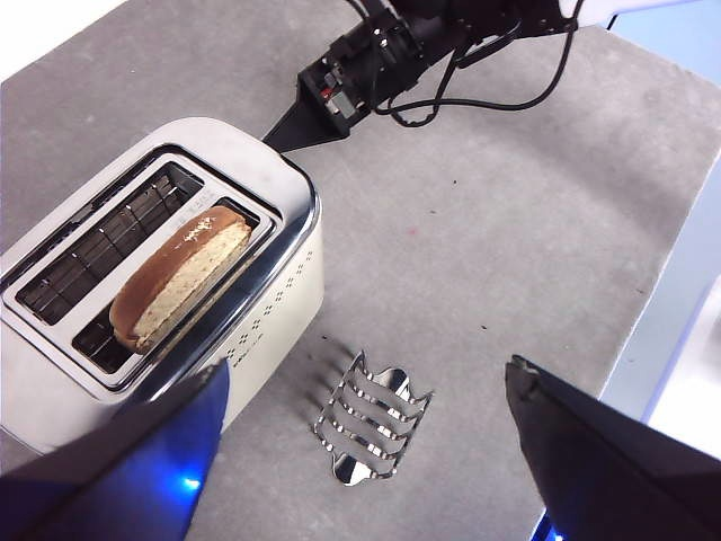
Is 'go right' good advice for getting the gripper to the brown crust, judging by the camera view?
No.

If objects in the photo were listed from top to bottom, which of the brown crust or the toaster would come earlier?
The brown crust.

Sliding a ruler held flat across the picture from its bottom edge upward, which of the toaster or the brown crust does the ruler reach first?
The toaster.

